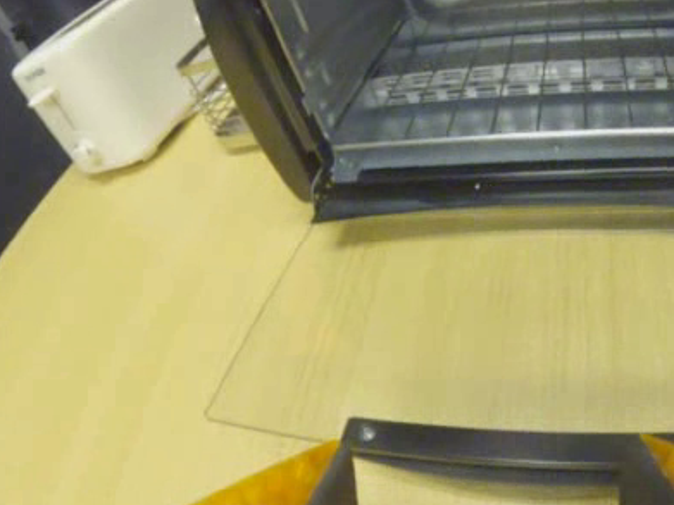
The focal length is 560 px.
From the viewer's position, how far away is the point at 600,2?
0.380 meters

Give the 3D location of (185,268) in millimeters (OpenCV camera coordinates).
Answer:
(-111, 13, 391)

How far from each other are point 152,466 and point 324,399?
0.370 feet

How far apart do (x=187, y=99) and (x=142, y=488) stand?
0.444 m

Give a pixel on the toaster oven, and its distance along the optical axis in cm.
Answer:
(559, 45), 35.1 cm

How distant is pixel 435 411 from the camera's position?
0.240m

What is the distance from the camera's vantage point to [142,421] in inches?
11.84

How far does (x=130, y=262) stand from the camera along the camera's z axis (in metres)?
0.424

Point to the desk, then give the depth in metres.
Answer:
[95, 349], 0.363 metres

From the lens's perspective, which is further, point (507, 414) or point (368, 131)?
point (368, 131)

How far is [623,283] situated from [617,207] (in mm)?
61

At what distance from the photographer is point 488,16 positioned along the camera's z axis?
0.415 meters

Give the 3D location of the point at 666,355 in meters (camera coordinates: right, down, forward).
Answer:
(0.143, 0.055, 0.212)

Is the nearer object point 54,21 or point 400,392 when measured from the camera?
point 400,392

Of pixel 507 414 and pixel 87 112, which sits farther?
pixel 87 112

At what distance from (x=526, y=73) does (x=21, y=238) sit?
54.8cm

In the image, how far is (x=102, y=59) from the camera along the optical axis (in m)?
0.460

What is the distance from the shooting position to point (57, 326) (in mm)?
402

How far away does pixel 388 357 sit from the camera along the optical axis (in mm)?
272
